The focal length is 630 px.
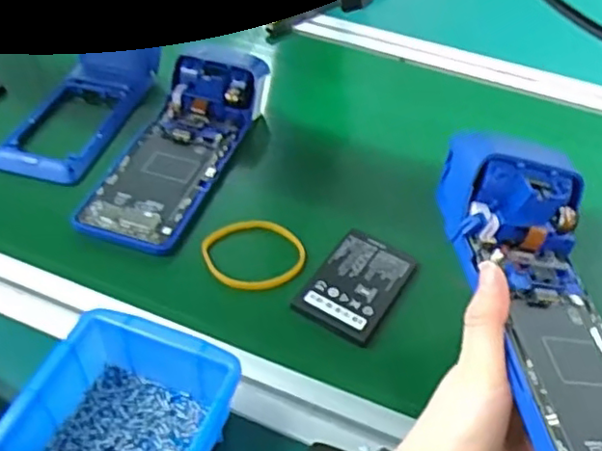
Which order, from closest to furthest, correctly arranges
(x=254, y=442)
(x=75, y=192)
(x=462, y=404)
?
(x=462, y=404)
(x=254, y=442)
(x=75, y=192)

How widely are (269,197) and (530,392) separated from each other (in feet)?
0.94

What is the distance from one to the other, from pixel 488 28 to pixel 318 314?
608mm

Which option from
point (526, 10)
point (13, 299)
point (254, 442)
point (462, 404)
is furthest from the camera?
point (526, 10)

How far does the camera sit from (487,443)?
29.4 cm

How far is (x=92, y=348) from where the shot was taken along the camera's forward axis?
14.37 inches

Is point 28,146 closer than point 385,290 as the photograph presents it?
No

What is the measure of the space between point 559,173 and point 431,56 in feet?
1.16

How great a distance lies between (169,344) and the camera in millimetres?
350

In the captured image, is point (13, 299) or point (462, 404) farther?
point (13, 299)

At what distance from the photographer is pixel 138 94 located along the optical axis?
0.60 metres

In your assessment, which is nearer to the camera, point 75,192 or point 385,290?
point 385,290

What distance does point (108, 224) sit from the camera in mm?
472

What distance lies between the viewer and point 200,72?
1.867 ft

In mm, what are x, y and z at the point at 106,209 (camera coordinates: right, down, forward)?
(-149, -12, 481)

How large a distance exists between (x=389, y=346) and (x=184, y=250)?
0.17m

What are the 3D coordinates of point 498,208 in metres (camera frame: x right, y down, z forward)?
(0.112, -0.010, 0.357)

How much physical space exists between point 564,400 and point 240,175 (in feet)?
1.09

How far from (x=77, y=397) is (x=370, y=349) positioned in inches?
7.27

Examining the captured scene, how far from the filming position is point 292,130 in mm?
610

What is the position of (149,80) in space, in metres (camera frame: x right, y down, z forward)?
(-0.148, -0.142, 0.613)

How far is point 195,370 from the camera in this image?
35.9 centimetres

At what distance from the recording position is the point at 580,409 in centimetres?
29.7
